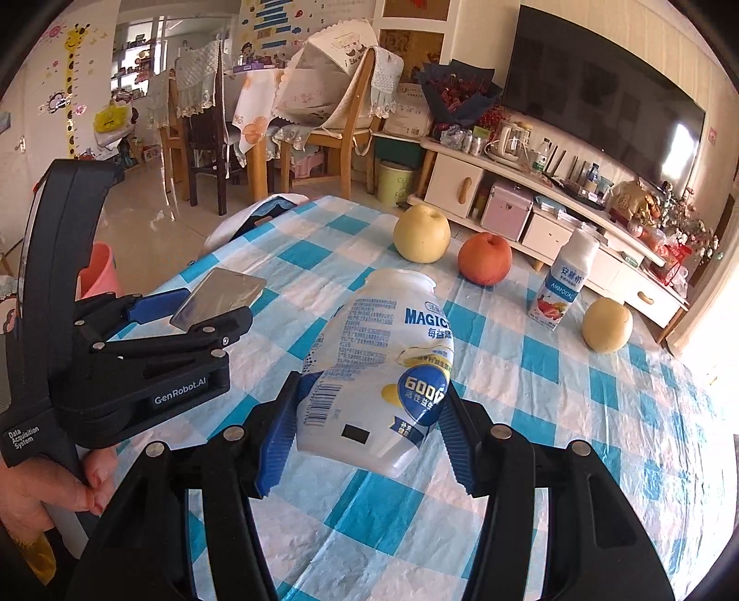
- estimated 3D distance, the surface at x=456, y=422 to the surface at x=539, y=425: 8.6 inches
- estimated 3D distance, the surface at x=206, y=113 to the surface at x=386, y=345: 60.5 inches
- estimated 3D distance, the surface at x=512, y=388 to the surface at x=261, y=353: 10.1 inches
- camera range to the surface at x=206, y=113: 38.7 inches
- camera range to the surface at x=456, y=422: 3.3 inches
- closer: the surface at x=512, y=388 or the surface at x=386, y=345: the surface at x=386, y=345
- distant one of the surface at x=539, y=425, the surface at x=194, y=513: the surface at x=539, y=425
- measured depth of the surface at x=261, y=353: 10.1 inches
